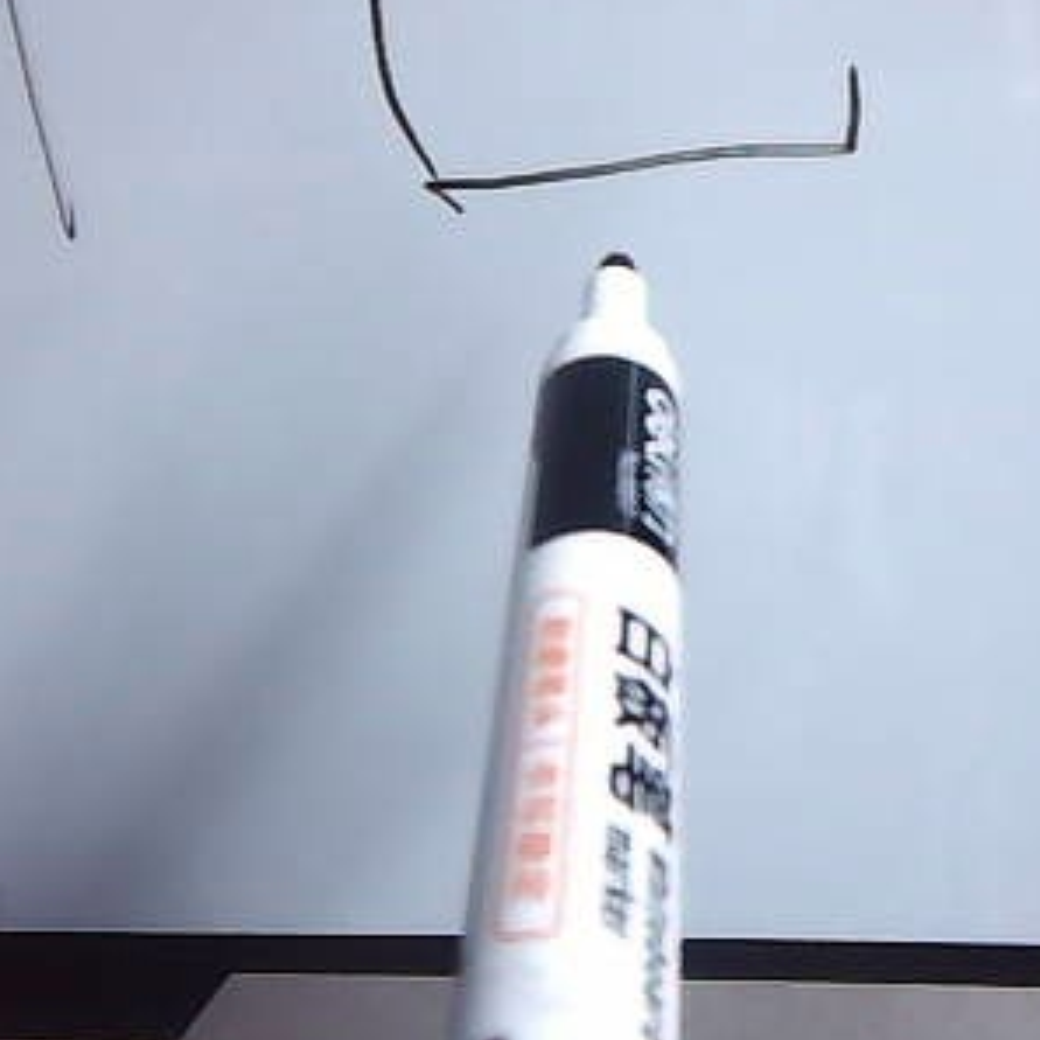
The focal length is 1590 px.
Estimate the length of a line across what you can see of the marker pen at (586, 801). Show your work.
True size ≈ 1.4 cm
Edge pixels: (488, 787), (675, 814)
Apparent size = sqrt((675 - 488)^2 + (814 - 787)^2) = 189 px
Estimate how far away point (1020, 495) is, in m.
0.367
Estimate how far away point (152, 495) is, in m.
0.397
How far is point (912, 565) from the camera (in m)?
0.381
